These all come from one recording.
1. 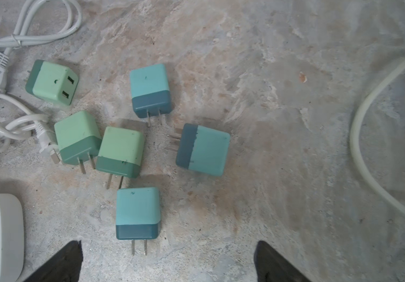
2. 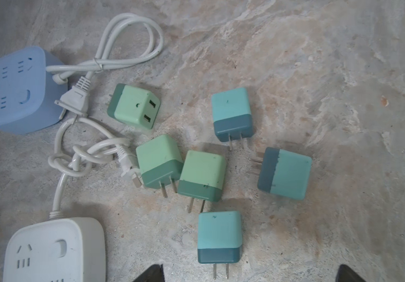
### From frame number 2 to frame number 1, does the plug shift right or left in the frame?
left

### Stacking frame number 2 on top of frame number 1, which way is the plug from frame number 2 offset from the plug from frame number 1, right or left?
right

